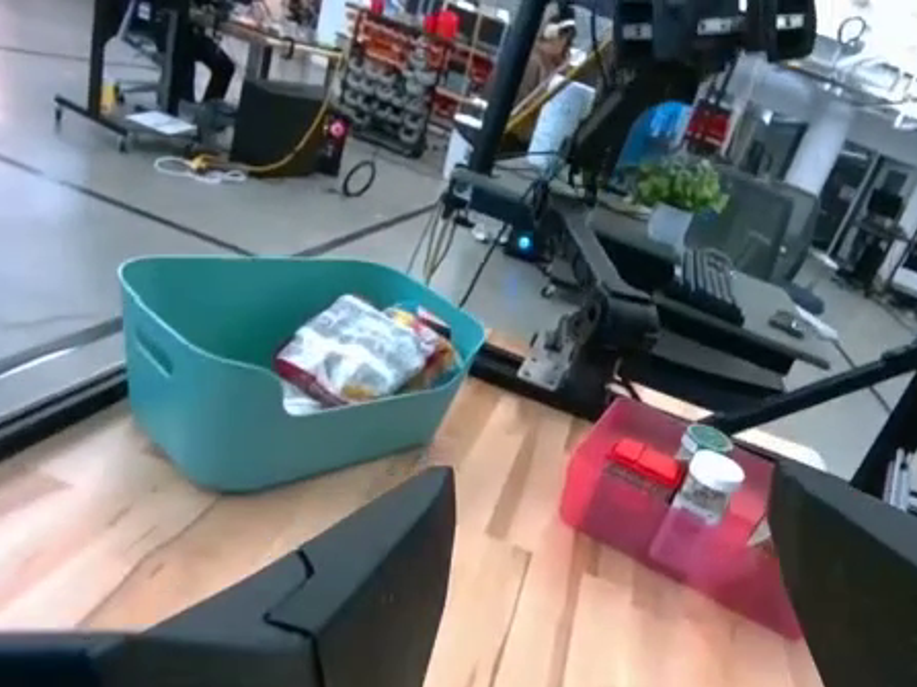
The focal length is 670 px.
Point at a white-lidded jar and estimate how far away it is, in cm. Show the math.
Position in the image: (716, 474)
Edge pixels: (695, 513), (724, 457)
Span in the image = sqrt((724 - 695)^2 + (513 - 457)^2) = 63 px
Actual span ≈ 5.4 cm
Distance = focal length * actual span / span in the image = 670 * 5.4 / 63 = 57.4 cm
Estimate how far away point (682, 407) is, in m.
0.936
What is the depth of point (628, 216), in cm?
130.3
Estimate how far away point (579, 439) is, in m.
0.759
